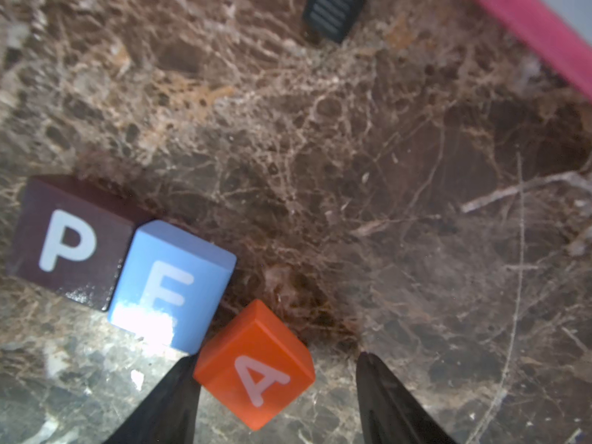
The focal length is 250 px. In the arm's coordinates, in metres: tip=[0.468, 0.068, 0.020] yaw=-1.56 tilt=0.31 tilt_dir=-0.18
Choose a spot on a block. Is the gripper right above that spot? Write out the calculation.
Block: pixel (77, 225)
Spot straight below the gripper: (276, 369)
Error right in the image: about -0.057 m
Error up in the image: about 0.054 m
Image right, in the arm's axes = (cos(yaw), sin(yaw)) = (cos(-1.56), sin(-1.56)) = (0.011, -1.000)
Image up, in the arm's axes = (-sin(yaw), cos(yaw)) = (1.000, 0.011)
Move = error right * image right + error up * image up = -0.057 * (0.011, -1.000) + 0.054 * (1.000, 0.011) = (0.053, 0.058) m
Goal = tip + move = (0.468, 0.068) + (0.053, 0.058) = (0.521, 0.126) m
Length of the move = sqrt(0.053^2 + 0.058^2) = 0.079 m
Lined up (within 0.02 m)? 0.079 >= 0.02, so no
